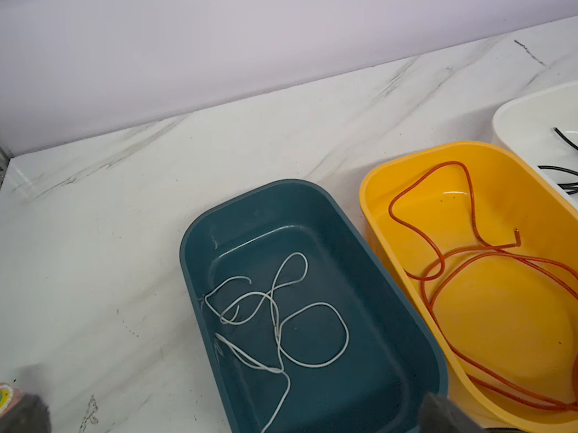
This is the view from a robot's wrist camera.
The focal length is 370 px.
### Where is the teal tray at (347,420) relative to the yellow tray at (512,319) in the image, left or right?
Left.

### Does 30 centimeters of forward motion overshoot the teal tray at (347,420), in terms of where the gripper's fingertips end up? Reply YES or NO.
YES.

### is the teal tray at (347,420) down or up from the yellow tray at (512,319) in the frame
Down.

